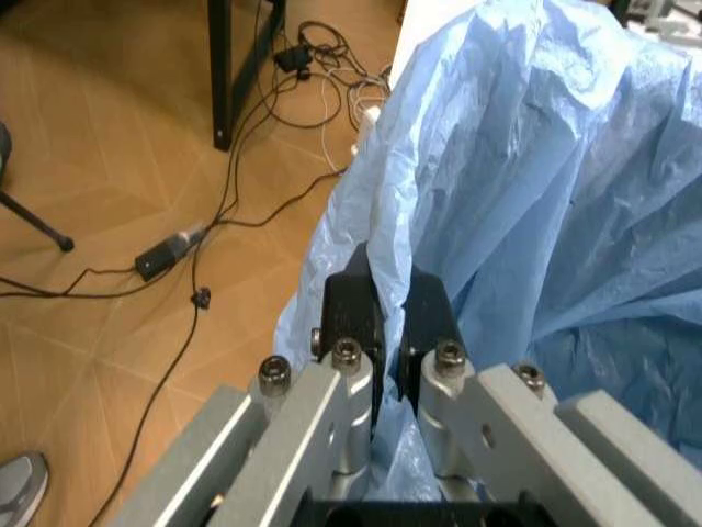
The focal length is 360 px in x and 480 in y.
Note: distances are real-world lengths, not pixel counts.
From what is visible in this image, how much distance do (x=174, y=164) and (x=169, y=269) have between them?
0.322 metres

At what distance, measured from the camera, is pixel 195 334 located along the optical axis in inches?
37.22

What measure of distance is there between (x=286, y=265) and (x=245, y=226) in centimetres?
16.8

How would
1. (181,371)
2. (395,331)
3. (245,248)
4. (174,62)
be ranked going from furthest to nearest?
1. (174,62)
2. (245,248)
3. (181,371)
4. (395,331)

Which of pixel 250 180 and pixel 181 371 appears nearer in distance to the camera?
pixel 181 371

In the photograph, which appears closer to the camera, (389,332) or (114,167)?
(389,332)

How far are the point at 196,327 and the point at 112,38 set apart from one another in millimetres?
1037

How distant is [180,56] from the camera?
143.1 cm

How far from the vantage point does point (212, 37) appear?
1016mm

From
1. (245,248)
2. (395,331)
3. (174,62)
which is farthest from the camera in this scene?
(174,62)

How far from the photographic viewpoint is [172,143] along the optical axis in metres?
1.221

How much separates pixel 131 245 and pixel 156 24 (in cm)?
88.1

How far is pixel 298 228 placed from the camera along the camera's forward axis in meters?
1.187

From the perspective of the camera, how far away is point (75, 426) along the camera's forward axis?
2.588 feet

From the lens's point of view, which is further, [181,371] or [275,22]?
[275,22]

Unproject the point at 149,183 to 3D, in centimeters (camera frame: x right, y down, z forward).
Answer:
(-64.0, -19.0, 112.4)

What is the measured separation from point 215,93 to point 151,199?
318mm

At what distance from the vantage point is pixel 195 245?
106.1 centimetres

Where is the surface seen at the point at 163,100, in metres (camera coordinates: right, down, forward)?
(-0.688, -0.450, 1.300)

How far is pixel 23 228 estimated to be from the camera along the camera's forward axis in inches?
37.78

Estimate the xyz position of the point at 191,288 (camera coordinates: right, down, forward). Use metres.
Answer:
(-0.450, 0.052, 1.002)

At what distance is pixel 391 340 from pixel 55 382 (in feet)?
3.346

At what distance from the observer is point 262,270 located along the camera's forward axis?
3.552ft
